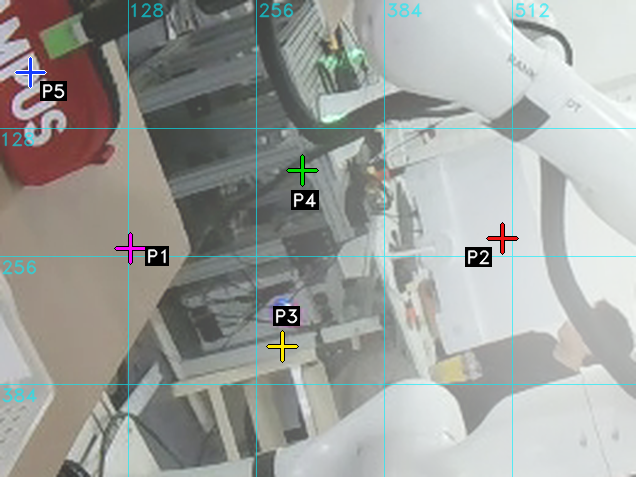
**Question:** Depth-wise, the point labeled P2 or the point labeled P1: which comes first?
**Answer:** the point labeled P1

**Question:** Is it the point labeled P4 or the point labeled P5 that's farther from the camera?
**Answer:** the point labeled P4

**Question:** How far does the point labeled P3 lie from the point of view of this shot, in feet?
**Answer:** approx. 8.6 ft

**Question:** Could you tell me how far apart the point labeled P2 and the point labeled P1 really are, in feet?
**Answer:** approx. 5.7 ft

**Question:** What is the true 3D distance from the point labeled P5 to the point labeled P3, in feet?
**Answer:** approx. 6.7 ft

